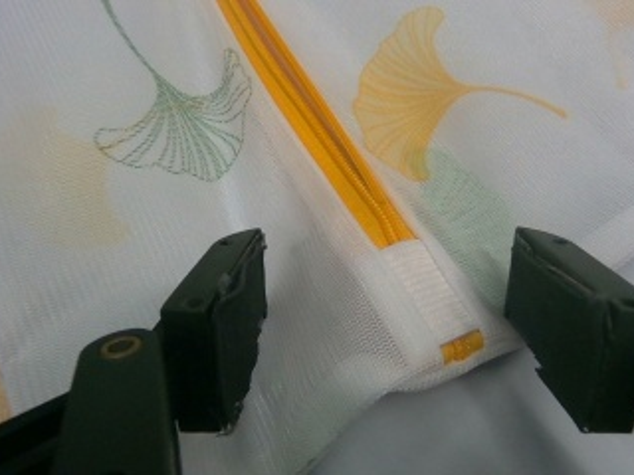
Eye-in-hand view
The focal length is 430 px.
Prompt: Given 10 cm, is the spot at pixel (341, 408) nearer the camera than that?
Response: Yes

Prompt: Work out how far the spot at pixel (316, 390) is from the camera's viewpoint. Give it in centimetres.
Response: Approx. 8.3 cm

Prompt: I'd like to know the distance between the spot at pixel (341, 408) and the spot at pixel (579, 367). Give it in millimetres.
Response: Approx. 41 mm

